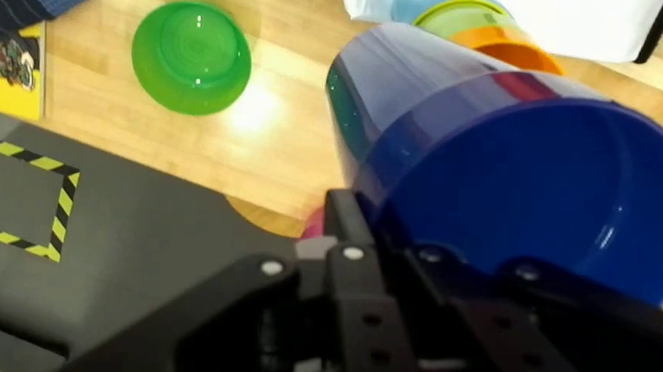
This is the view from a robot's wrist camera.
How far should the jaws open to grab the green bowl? roughly 11.9 centimetres
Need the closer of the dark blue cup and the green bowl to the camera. the dark blue cup
